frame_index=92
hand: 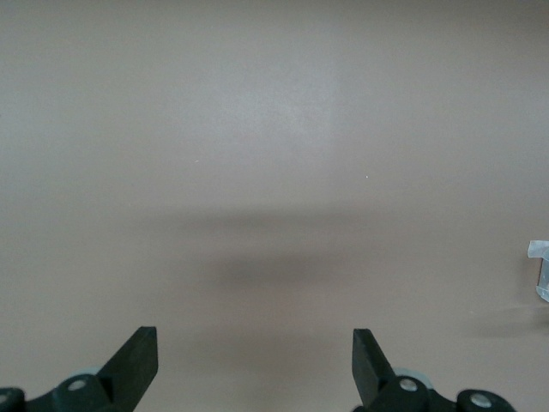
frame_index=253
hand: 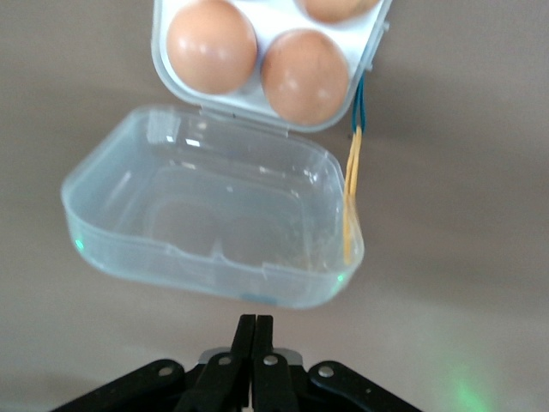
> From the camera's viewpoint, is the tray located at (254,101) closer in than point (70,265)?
yep
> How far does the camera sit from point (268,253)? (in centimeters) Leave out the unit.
18.5
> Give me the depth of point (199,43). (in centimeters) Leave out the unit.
14.3
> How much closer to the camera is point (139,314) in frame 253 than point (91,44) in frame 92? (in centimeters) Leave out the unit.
15.9
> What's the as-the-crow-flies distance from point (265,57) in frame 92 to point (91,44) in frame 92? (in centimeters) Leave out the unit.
26.0
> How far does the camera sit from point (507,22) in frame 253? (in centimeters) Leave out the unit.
17.7
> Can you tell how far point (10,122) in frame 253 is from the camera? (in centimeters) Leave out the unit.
21.1
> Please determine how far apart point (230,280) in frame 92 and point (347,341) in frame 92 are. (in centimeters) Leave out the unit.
23.6
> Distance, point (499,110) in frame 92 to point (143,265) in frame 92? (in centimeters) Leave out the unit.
62.7
